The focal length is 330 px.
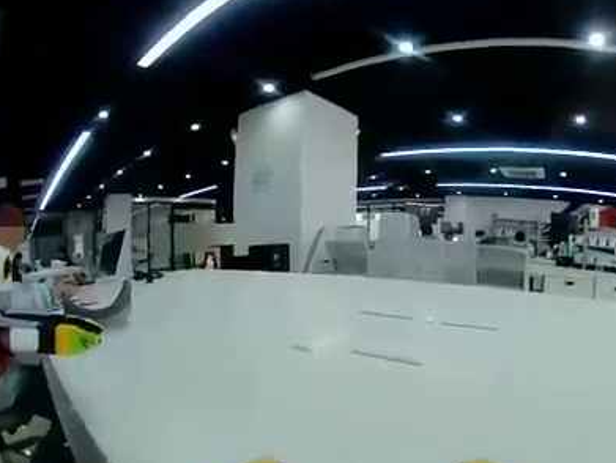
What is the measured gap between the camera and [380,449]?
0.668 ft

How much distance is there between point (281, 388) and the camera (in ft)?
1.07

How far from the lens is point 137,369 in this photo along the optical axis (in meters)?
0.37

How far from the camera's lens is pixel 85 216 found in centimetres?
701.3

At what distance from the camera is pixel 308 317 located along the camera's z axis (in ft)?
2.15

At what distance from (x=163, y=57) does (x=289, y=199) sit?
202.3 centimetres

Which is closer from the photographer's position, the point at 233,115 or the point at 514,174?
the point at 233,115

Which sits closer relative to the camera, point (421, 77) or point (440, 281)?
point (440, 281)

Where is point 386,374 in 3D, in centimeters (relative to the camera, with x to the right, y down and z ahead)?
(9.0, 16.5, 35.4)

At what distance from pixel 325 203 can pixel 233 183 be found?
114.9 centimetres

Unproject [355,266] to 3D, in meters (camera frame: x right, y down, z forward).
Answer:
(0.414, 0.311, 2.889)

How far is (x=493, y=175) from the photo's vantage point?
15.949 feet

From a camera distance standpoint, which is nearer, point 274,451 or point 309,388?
point 274,451

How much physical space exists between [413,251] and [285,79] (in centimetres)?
269.8

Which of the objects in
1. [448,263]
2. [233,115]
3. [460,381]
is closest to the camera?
[460,381]

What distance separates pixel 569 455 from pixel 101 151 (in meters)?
6.04

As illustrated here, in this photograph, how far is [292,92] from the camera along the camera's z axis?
3.49 m

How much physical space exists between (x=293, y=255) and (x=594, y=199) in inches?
212.88

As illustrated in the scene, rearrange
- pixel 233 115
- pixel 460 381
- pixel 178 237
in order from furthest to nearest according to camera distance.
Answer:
pixel 178 237, pixel 233 115, pixel 460 381

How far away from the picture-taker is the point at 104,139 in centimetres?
430.1

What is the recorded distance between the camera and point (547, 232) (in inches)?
181.56

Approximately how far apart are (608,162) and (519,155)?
67.14 inches

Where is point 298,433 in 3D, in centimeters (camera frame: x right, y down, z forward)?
(-1.3, 16.1, 23.4)
